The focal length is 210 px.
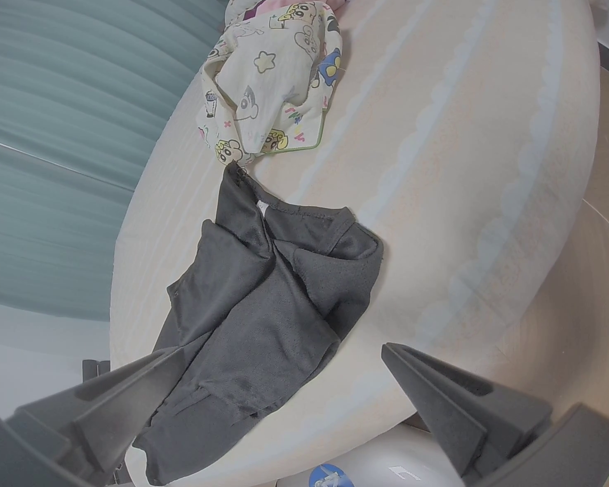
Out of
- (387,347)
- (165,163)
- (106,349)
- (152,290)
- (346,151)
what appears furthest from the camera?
(106,349)

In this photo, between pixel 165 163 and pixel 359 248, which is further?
pixel 165 163

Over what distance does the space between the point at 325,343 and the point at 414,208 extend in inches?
4.05

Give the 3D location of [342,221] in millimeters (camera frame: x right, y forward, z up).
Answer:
(27, 153, 16)

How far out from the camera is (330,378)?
136mm

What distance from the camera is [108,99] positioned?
2.746 feet

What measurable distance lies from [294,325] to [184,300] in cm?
19.9

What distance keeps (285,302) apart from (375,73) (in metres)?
0.233

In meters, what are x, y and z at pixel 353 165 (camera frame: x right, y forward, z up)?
(0.042, 0.171, 0.064)

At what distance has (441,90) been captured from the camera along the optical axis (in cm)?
13.3

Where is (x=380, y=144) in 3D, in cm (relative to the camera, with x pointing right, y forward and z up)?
(6.2, 16.0, 7.9)

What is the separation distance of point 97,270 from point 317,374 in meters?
2.286

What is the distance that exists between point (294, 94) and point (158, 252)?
16.56 inches

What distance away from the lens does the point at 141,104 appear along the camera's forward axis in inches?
39.17

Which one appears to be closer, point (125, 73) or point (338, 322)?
point (338, 322)

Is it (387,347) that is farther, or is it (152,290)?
(152,290)

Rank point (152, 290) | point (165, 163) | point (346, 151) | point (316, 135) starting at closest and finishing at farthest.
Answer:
point (346, 151) < point (316, 135) < point (152, 290) < point (165, 163)

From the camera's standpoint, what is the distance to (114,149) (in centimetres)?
103.8

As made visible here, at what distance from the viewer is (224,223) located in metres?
0.244

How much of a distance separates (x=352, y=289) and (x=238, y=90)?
0.230 m

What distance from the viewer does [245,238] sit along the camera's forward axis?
0.716 feet

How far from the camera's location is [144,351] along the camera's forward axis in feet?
1.174

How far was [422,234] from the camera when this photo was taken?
0.416 feet
